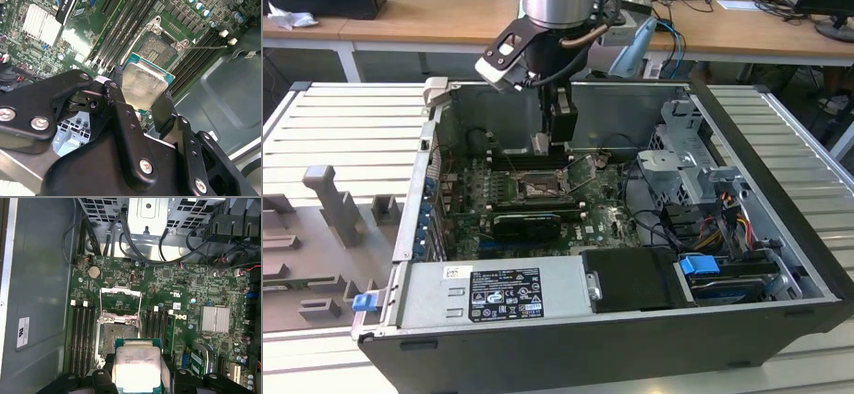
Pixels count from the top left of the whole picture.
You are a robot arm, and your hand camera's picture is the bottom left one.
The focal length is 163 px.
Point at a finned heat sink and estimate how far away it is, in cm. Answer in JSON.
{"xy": [215, 319], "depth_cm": 26.4}
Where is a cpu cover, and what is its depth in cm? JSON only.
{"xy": [111, 291], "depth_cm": 23.4}
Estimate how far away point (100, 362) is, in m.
0.273
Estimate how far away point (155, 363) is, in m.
0.152
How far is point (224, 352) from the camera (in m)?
0.273
